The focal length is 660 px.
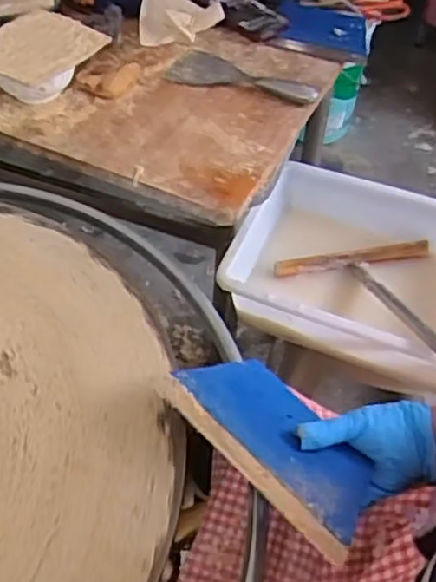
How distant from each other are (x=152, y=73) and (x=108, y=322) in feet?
1.561

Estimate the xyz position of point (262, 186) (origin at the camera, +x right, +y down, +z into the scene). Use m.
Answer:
(0.054, -0.129, 0.816)

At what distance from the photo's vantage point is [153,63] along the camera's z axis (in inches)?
38.36

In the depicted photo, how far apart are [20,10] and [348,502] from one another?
0.817m

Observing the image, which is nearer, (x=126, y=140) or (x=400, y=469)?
(x=400, y=469)

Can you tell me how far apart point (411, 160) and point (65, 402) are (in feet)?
4.405

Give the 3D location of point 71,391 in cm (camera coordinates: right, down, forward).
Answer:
(-12.8, 8.7, 58.8)

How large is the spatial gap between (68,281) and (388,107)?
144.3 centimetres

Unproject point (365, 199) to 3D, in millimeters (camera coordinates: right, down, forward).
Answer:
(228, -143, 1029)

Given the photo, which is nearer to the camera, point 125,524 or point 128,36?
point 125,524

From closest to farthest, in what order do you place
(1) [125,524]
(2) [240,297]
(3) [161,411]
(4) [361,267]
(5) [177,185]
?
(1) [125,524] → (3) [161,411] → (5) [177,185] → (2) [240,297] → (4) [361,267]

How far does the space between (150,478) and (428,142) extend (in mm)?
1435

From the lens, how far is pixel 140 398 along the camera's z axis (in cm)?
58.4

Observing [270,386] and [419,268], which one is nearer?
[270,386]

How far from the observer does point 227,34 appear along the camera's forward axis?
1016mm

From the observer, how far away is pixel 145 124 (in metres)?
0.862

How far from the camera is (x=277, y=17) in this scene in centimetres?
104.1

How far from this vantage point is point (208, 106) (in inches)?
35.45

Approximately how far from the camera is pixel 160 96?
0.903 m

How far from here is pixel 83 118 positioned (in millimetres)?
880

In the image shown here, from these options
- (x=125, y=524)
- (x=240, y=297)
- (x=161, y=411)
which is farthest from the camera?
(x=240, y=297)

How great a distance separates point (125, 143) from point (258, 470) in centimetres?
48.5

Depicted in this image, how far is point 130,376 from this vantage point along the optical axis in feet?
1.964
